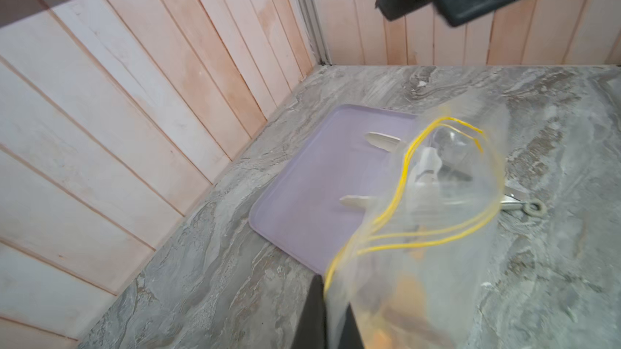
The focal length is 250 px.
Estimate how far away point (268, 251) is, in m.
0.359
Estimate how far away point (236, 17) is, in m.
0.514
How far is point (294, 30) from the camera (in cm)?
67.1
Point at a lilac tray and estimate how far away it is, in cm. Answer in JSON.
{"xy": [300, 216], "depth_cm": 38.2}
